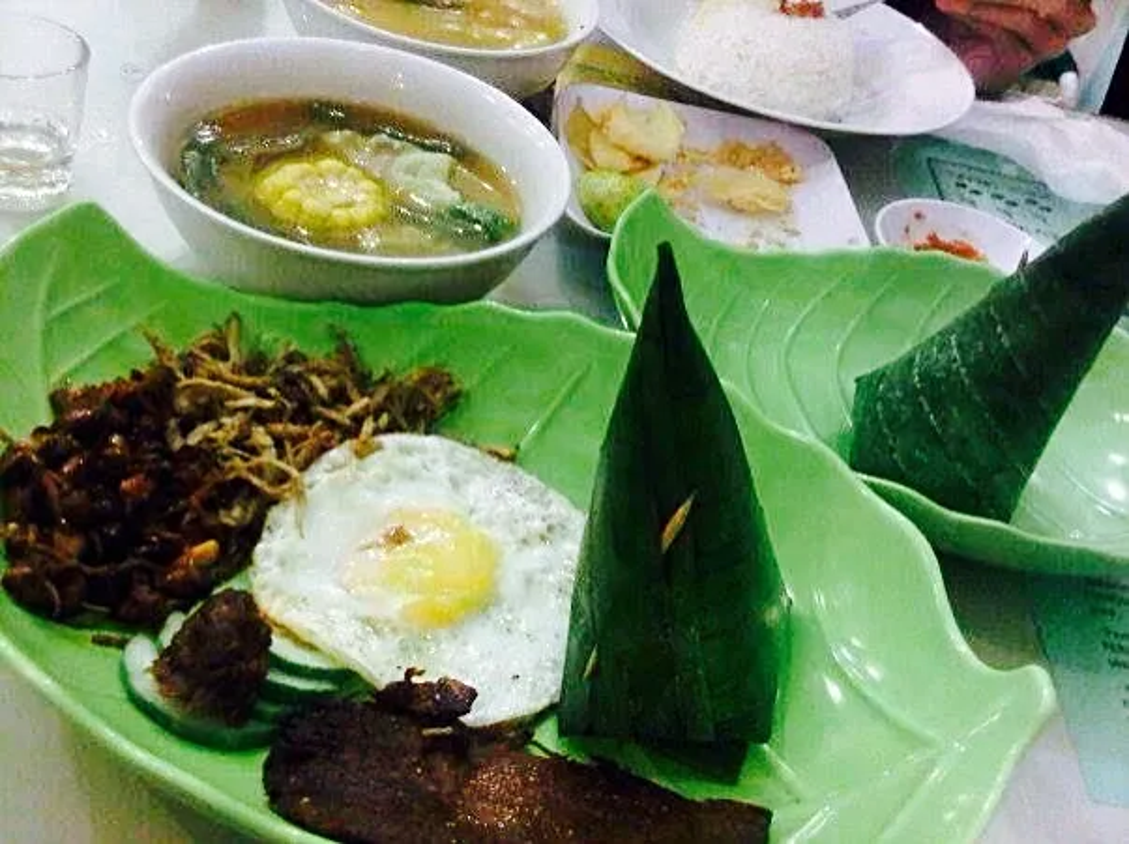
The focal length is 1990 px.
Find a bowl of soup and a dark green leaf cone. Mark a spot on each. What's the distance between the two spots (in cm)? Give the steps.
Bowl of soup: pixel (347, 169), depth ≈ 75.3 cm
Dark green leaf cone: pixel (686, 592), depth ≈ 58.2 cm
Difference across the image ≈ 18.7 cm
Depth difference = 75.3 - 58.2 = 17.1 cm
Total distance = √(difference across the image² + depth difference²) = √(18.7² + 17.1²) = 25.3 cm
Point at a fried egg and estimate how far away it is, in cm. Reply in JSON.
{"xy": [425, 569], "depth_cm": 62.5}
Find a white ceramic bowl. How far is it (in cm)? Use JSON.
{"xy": [366, 87], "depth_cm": 78.6}
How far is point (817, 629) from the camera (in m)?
0.624
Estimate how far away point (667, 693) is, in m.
0.584
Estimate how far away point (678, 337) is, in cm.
55.9
